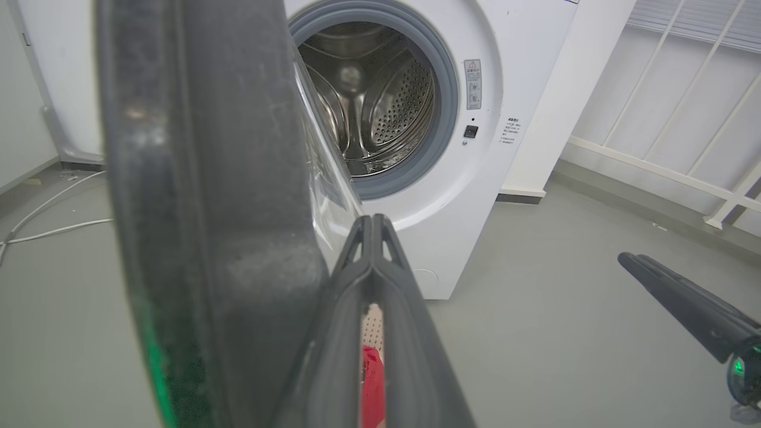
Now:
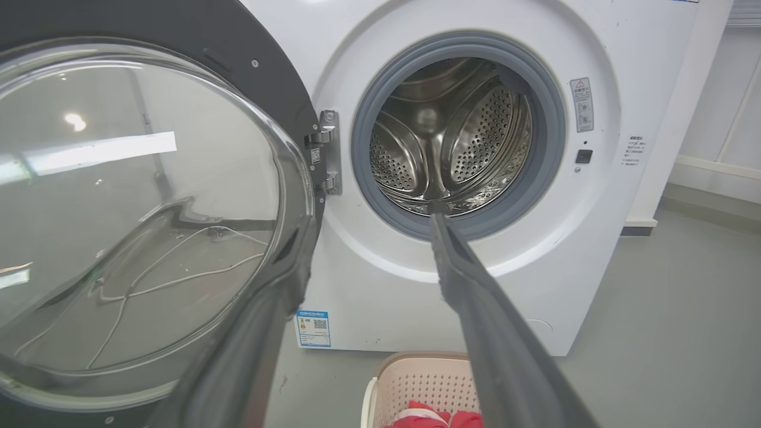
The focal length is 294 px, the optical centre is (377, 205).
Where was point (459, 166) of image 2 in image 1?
[379, 129]
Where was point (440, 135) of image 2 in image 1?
[361, 96]
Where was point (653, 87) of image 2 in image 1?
[530, 76]
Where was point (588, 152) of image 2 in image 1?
[475, 128]
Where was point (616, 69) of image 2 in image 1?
[502, 56]
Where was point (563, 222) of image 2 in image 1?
[451, 188]
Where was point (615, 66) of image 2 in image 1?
[501, 53]
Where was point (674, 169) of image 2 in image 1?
[566, 149]
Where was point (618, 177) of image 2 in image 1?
[496, 152]
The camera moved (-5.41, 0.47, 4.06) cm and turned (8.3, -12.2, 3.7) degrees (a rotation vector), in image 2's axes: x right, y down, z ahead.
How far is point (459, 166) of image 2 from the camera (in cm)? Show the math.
In image 1: (379, 129)
Lens distortion: small
Without the rotation = (379, 129) rotated by (-8.3, 12.2, -3.7) degrees = (438, 170)
Shift in x = 438 - 459 = -21 px
Pixels from centre = 438 - 377 = 61 px
Depth = (focal length * move right - pixels from centre * move ahead) / shift = (294 * (-5.41) - 61 * 4.06) / (-21) = (-1590.54 - 247.66) / (-21) = -1838.2 / (-21) = 87.5 cm
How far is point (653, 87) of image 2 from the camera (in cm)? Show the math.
In image 1: (530, 76)
Lens distortion: too large to triangulate
Estimated depth: about 39.5 cm
